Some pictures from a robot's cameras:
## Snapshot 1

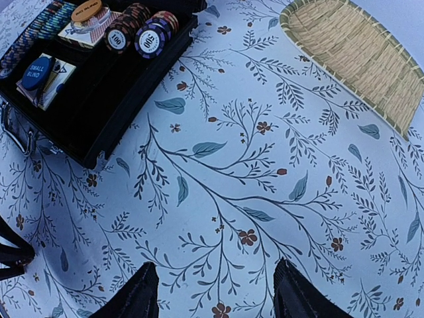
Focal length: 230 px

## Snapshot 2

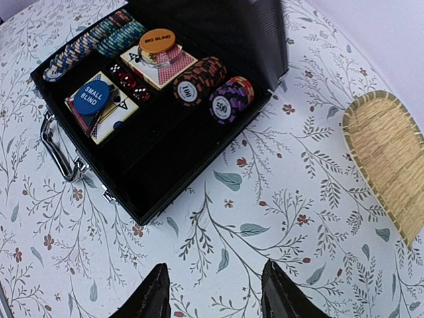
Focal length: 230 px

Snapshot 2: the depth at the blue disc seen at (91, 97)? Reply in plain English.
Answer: By my estimate, the blue disc seen at (91, 97) is 9.2 inches from the camera.
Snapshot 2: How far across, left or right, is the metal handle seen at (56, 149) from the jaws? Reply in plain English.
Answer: In the left-right direction, the metal handle seen at (56, 149) is displaced from the claw by 8.2 inches left.
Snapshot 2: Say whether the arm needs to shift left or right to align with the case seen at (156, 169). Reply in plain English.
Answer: Relative to the end effector, the case seen at (156, 169) falls on the left.
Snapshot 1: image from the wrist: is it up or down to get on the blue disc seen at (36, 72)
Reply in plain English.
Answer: The gripper, to aim squarely at the blue disc seen at (36, 72), must move in the image up.
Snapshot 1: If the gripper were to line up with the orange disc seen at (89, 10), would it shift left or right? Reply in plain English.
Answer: For alignment with the orange disc seen at (89, 10), the direction of travel is left.
